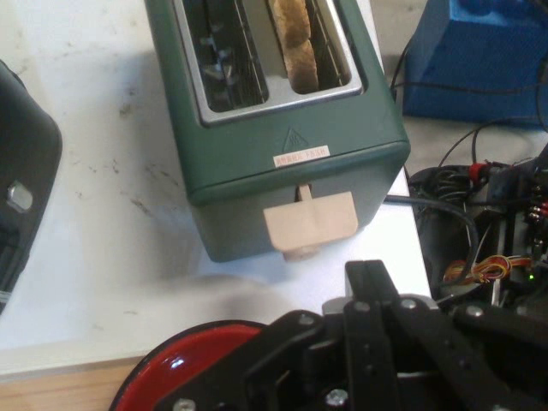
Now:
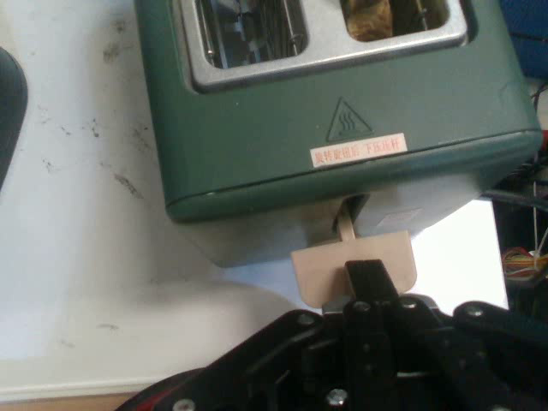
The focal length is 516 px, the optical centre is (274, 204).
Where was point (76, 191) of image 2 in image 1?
[102, 213]
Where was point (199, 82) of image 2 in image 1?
[205, 120]
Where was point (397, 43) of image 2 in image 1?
[322, 94]
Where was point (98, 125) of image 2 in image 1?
[117, 164]
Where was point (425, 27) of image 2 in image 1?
[340, 84]
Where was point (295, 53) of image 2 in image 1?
[263, 101]
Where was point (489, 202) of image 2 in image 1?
[409, 208]
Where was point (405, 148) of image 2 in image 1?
[328, 154]
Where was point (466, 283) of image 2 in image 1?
[397, 267]
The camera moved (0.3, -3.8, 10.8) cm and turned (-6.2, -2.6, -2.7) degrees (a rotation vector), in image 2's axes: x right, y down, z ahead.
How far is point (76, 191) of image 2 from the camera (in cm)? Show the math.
Same point in image 1: (102, 213)
Lens distortion: small
With the camera's turn undone = (102, 213) rotated by (6.2, 2.6, 2.7) degrees = (128, 150)
Shift in x = 128 − 76 = 52 px
Pixels from centre = 128 − 274 = -146 px
Depth = (focal length × move right − pixels from centre × move ahead) ÷ shift = (516 × 0.3 − (-146) × 10.8) ÷ 52 = (154.8 − (-1576.8)) ÷ 52 = 1731.6 ÷ 52 = 33.3 cm
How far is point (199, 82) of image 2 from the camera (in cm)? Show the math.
Same point in image 1: (205, 120)
Lens distortion: small
With the camera's turn undone = (205, 120) rotated by (6.2, 2.6, 2.7) degrees = (233, 59)
Shift in x = 233 − 199 = 34 px
Pixels from centre = 233 − 274 = -41 px
Depth = (focal length × move right − pixels from centre × move ahead) ÷ shift = (516 × 0.3 − (-41) × 10.8) ÷ 34 = (154.8 − (-442.8)) ÷ 34 = 597.6 ÷ 34 = 17.6 cm
